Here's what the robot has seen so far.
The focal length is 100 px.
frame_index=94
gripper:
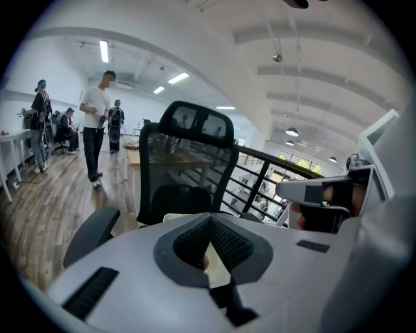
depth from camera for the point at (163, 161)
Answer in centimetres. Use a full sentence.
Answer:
The distance from the camera to the point at (163, 161) is 42.1 cm.
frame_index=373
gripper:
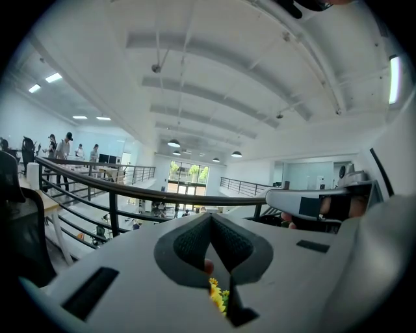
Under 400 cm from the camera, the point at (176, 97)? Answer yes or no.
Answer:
Yes.
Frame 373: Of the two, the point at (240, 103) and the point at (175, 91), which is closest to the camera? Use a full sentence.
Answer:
Weighing the point at (240, 103) against the point at (175, 91) for camera distance, the nearer is the point at (175, 91).
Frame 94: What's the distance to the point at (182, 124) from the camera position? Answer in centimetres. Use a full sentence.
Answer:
The camera sees the point at (182, 124) at a depth of 39.8 cm.
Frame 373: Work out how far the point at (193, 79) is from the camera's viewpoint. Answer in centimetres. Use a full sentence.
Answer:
Along the camera's viewing axis, the point at (193, 79) is 222.5 cm out.
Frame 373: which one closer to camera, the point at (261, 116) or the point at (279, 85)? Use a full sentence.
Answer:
The point at (261, 116) and the point at (279, 85) differ in depth, and the closer of them is the point at (279, 85).
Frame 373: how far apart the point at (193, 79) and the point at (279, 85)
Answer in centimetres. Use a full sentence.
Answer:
The point at (193, 79) and the point at (279, 85) are 234.7 cm apart.
